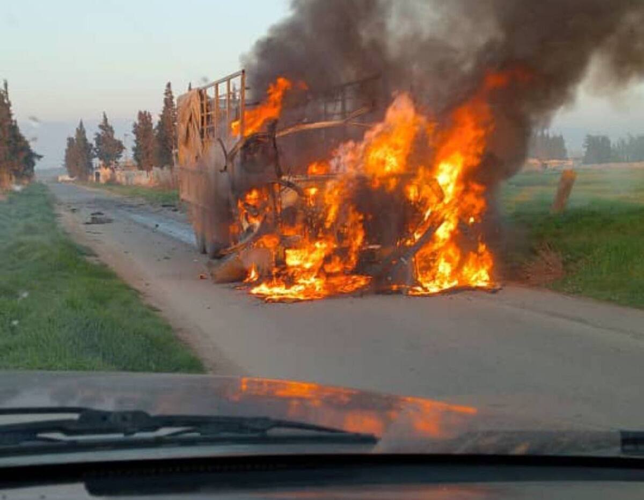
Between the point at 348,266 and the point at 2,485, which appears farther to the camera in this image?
the point at 348,266

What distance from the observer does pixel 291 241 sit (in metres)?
13.2

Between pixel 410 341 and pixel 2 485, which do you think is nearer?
pixel 2 485

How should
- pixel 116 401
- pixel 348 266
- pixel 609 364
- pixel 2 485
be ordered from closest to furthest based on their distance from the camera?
pixel 2 485, pixel 116 401, pixel 609 364, pixel 348 266

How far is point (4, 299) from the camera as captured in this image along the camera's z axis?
37.0 ft

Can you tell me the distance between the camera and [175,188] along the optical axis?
4575cm

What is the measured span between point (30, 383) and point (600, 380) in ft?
16.8

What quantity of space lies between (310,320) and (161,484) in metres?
8.35

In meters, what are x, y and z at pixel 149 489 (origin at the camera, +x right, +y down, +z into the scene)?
(-0.42, 0.59, 2.32)

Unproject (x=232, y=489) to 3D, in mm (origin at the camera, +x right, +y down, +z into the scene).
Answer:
(-222, 589, 2316)

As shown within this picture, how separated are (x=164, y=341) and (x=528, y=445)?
654 cm

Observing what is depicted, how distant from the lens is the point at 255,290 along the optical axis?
13086 millimetres

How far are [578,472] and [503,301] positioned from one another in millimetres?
9498

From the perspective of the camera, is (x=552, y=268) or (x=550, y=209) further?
(x=550, y=209)

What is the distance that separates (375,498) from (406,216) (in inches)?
445

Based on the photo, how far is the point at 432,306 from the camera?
11.6 m

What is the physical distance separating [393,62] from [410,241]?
3111 mm

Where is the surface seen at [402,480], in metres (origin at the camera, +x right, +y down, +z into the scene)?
(0.21, 0.61, 2.49)

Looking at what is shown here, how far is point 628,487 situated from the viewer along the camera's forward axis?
2.54m

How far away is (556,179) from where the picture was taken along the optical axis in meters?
31.0

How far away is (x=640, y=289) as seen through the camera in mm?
12250

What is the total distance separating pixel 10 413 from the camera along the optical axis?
300cm

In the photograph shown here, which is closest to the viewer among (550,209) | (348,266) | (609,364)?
(609,364)
